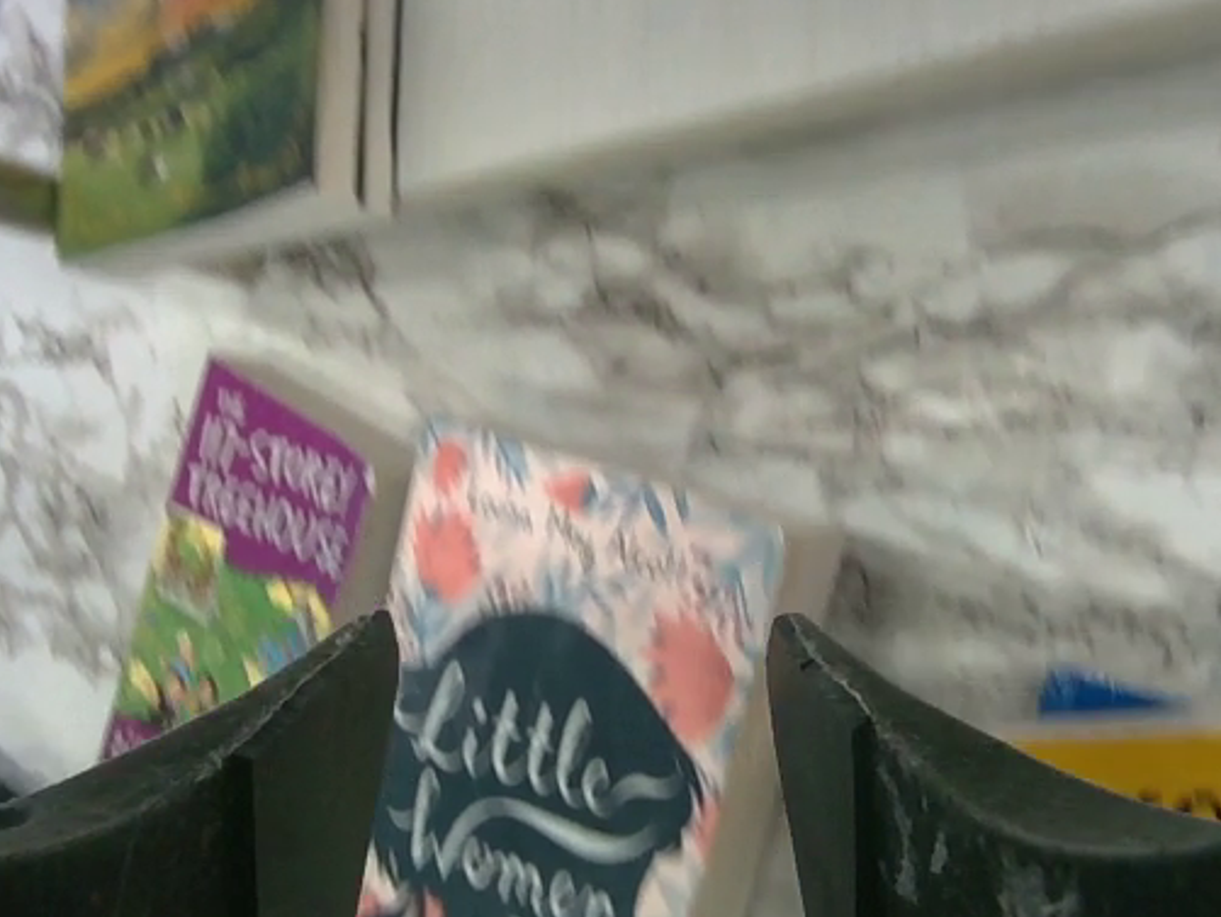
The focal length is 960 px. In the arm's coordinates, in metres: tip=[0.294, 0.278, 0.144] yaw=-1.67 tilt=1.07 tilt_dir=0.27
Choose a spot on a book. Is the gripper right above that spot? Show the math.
Book: pixel (584, 791)
Spot straight below the gripper: (863, 618)
Error right in the picture ≈ -0.056 m
Error up in the picture ≈ -0.042 m
Picture right, in the arm's axes = (cos(yaw), sin(yaw)) = (cos(-1.67), sin(-1.67)) = (-0.099, -0.995)
Picture up, in the arm's axes = (-sin(yaw), cos(yaw)) = (0.995, -0.099)
Move = error right × picture right + error up × picture up = -0.056 × (-0.099, -0.995) + (-0.042) × (0.995, -0.099) = (-0.036, 0.060) m
Goal = tip + move = (0.294, 0.278) + (-0.036, 0.060) = (0.258, 0.338) m
Distance to move = √((-0.036)² + 0.060²) = 0.070 m
Lined up (within 0.02 m)? 0.070 ≥ 0.02, so no
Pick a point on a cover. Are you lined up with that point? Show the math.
Cover: pixel (195, 18)
Spot straight below the gripper: (863, 618)
Error right in the picture ≈ -0.161 m
Error up in the picture ≈ 0.180 m
Picture right, in the arm's axes = (cos(yaw), sin(yaw)) = (cos(-1.67), sin(-1.67)) = (-0.099, -0.995)
Picture up, in the arm's axes = (-sin(yaw), cos(yaw)) = (0.995, -0.099)
Move = error right × picture right + error up × picture up = -0.161 × (-0.099, -0.995) + 0.180 × (0.995, -0.099) = (0.195, 0.142) m
Goal = tip + move = (0.294, 0.278) + (0.195, 0.142) = (0.489, 0.420) m
Distance to move = √(0.195² + 0.142²) = 0.241 m
Lined up (within 0.02 m)? 0.241 ≥ 0.02, so no
